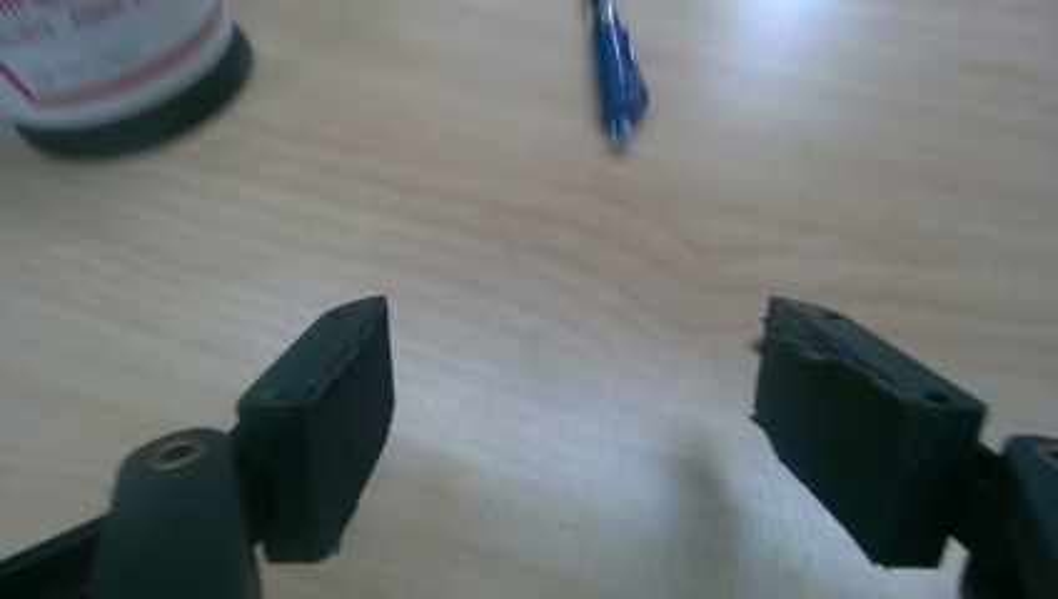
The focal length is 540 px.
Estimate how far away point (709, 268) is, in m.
0.147
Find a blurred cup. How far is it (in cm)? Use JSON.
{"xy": [118, 68], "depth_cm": 16.0}
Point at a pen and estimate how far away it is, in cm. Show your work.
Pixel: (615, 73)
Endpoints: (597, 78), (639, 73)
Size in pixels = sqrt((639 - 597)**2 + (78 - 73)**2) = 42 px
Actual size ~ 1.4 cm
Depth = focal length * actual size / size in pixels = 540 * 1.4 / 42 = 18.0 cm
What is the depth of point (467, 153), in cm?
17.3
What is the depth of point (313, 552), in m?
0.069
